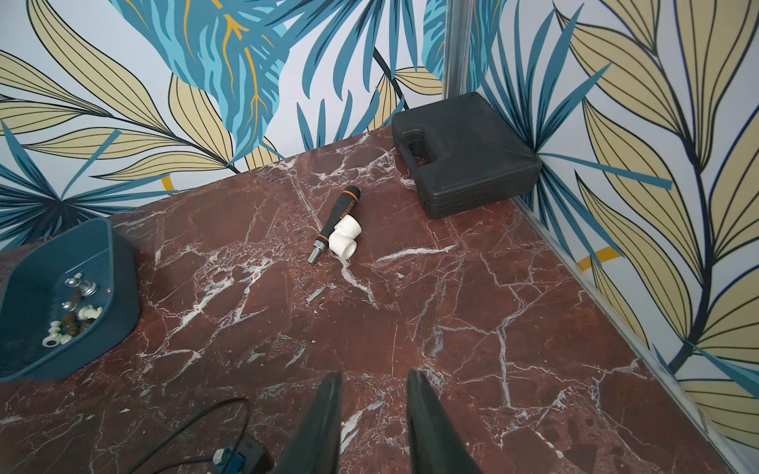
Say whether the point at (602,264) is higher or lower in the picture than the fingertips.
In the picture, the point at (602,264) appears higher than the fingertips.

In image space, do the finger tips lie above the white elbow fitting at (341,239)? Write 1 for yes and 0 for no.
0.

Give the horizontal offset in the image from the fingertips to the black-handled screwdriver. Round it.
For the black-handled screwdriver: 5 cm left.

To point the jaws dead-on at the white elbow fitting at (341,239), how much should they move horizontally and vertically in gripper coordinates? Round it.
The alignment correction needed for the white elbow fitting at (341,239) in the end effector's frame is 5 cm left and 11 cm down.

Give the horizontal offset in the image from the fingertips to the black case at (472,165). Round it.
For the black case: 16 cm right.

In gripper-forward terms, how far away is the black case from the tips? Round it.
The black case is 37 cm ahead.

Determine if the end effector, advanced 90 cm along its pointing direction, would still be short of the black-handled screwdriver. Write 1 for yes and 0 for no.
0

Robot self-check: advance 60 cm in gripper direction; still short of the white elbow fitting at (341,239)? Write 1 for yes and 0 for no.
0

